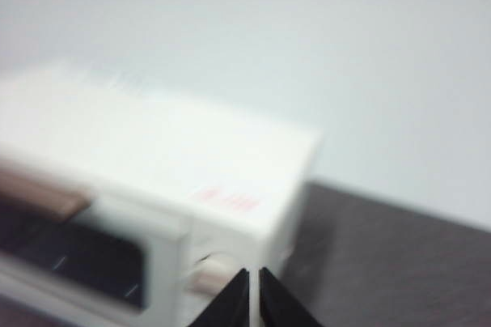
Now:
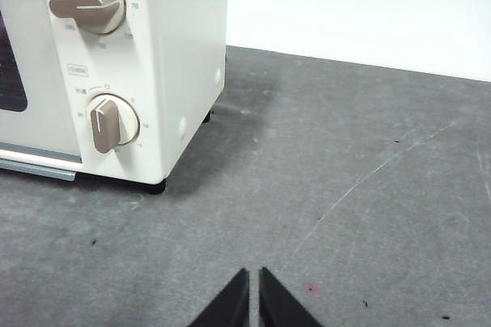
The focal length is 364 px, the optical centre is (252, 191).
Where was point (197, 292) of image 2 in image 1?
out of view
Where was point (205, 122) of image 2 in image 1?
hidden
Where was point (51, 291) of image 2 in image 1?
out of view
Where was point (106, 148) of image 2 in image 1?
out of view
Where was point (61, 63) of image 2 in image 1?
[183, 301]
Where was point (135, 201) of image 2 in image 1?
out of view
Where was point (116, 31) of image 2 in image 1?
hidden
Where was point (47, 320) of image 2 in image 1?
out of view
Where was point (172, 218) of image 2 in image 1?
out of view
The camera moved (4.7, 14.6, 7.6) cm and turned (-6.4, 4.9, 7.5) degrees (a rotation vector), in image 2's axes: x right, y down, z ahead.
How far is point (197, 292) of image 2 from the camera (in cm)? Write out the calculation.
In image 1: out of view, so can't triangulate
Estimated depth ≈ 24.1 cm
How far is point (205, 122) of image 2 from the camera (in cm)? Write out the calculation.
In image 1: hidden, so can't triangulate
Estimated depth ≈ 43.0 cm
